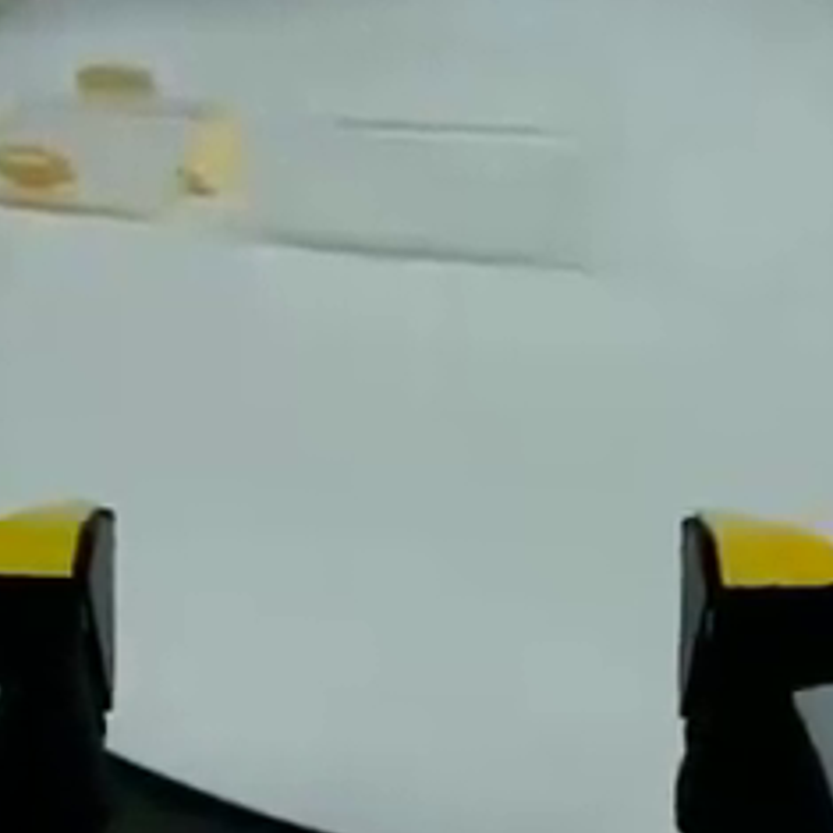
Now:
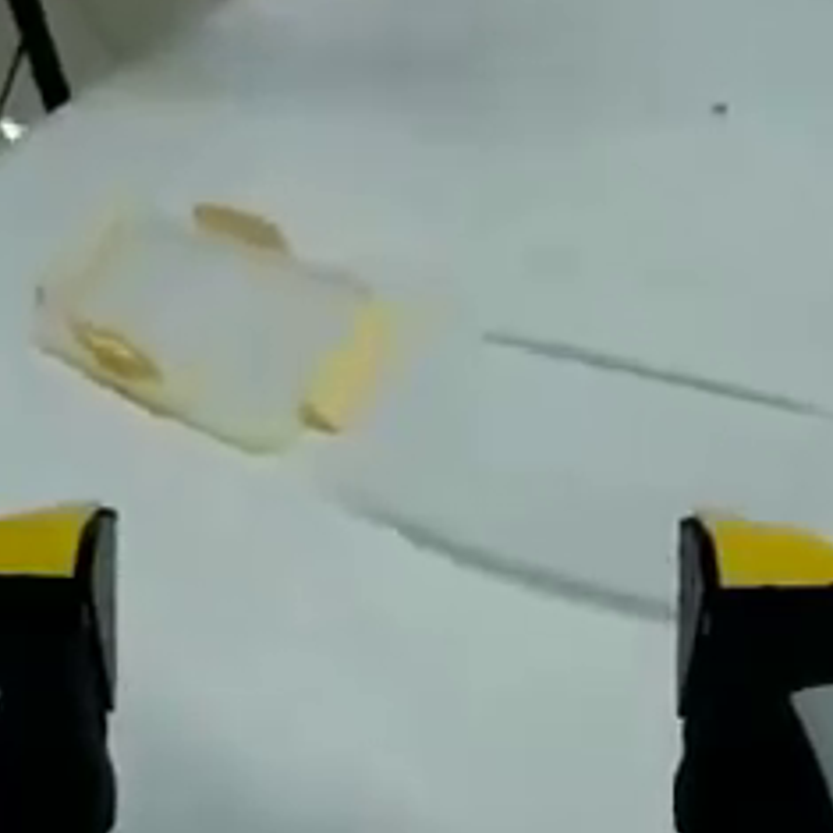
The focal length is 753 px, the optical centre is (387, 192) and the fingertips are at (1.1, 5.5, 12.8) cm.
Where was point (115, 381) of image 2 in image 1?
[28, 197]
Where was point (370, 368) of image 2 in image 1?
[235, 152]
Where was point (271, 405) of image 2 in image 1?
[159, 187]
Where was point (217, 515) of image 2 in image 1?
[126, 270]
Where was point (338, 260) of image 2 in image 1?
[200, 96]
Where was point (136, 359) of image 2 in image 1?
[51, 165]
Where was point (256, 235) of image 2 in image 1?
[132, 85]
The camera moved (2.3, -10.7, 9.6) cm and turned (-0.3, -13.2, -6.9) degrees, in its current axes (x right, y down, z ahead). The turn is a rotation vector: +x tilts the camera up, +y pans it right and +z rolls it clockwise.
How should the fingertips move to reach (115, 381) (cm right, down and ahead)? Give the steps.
In image 1: (28, 197)
Lens distortion: too large to triangulate
Estimated depth ≈ 32.7 cm
Right of the camera ≈ -12.7 cm
Down from the camera ≈ 8.8 cm
Offset = (right, down, depth) − fingertips = (-12.7, 8.8, 32.7) − (1.1, 5.5, 12.8) = (-13.8, 3.3, 19.9) cm
If I closed now, would that point be between the fingertips? no
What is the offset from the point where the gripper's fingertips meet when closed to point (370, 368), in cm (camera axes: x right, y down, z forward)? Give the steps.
In image 1: (235, 152)
Lens distortion: small
With the camera's turn undone = (235, 152) rotated by (0.3, 13.2, 6.9) degrees = (416, 142)
Disparity in y = 142 − 368 = -226 px
Pixels from centre = 142 − 192 = -50 px
Depth = (focal length × move down − pixels from centre × move ahead) / disparity = (753 × (-10.7) − (-50) × 9.6) / (-226) = (-8057.1 − (-480)) / (-226) = -7577.1 / (-226) = 33.5 cm
Right of the camera ≈ -0.8 cm
Down from the camera ≈ 8.0 cm
Offset = (right, down, depth) − fingertips = (-0.8, 8.0, 33.5) − (1.1, 5.5, 12.8) = (-1.9, 2.5, 20.7) cm
If I closed now, would that point be between the fingertips? no
